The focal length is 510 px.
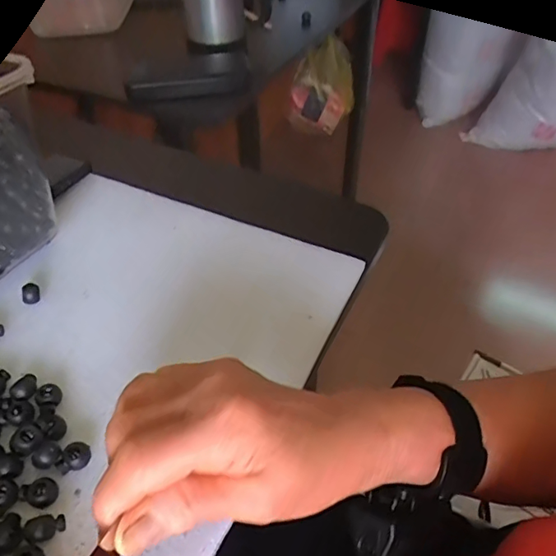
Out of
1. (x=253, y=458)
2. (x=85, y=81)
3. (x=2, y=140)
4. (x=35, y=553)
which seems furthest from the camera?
(x=85, y=81)

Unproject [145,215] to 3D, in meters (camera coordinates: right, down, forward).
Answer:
(-0.118, -0.055, 0.456)

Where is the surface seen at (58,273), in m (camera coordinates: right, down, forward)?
(-0.173, -0.004, 0.404)

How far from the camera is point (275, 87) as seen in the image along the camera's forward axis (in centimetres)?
121.5

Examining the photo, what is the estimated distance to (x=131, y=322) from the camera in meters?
0.371

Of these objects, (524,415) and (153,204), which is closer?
(524,415)

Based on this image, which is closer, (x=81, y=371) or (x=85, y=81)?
(x=81, y=371)

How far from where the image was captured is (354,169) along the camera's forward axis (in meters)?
1.449

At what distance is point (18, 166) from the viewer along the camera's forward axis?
359mm

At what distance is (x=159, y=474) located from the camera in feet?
0.688

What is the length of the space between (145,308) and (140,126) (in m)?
0.343

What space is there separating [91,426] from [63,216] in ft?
0.684

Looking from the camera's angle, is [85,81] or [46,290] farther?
[85,81]

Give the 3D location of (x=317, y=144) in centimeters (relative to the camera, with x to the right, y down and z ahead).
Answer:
(9.9, -33.8, 129.8)

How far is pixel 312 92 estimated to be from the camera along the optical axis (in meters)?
1.190

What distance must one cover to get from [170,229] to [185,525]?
27.0 centimetres

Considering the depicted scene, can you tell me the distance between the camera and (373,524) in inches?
11.59

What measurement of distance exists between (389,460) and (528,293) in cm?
210.3

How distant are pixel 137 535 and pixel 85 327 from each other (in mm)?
187

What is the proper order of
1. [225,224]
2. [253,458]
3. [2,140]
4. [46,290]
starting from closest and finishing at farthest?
[253,458]
[2,140]
[46,290]
[225,224]

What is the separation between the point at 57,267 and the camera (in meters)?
0.408

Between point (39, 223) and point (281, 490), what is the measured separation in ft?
0.959

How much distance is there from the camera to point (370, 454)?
0.251 m
